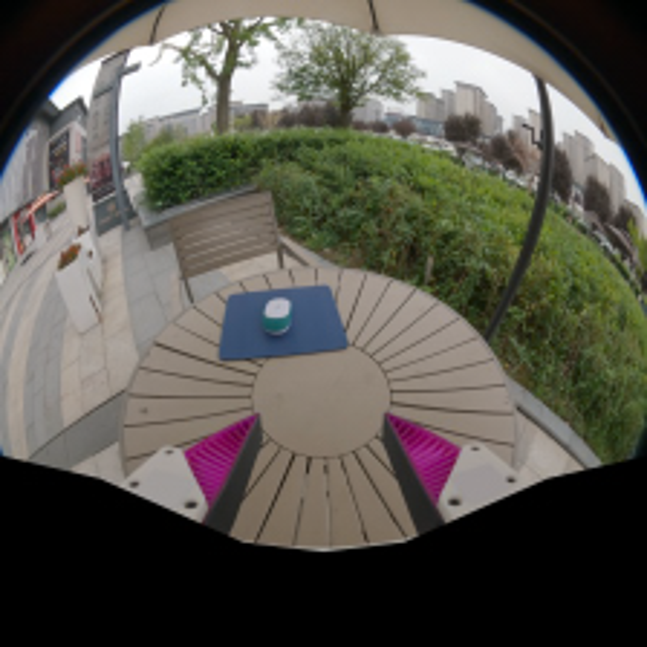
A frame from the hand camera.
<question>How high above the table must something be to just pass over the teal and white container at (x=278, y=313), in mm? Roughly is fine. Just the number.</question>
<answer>40</answer>
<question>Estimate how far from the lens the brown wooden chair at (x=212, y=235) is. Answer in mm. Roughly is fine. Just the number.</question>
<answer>936</answer>
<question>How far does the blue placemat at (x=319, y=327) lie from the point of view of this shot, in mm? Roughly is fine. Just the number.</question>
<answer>529</answer>
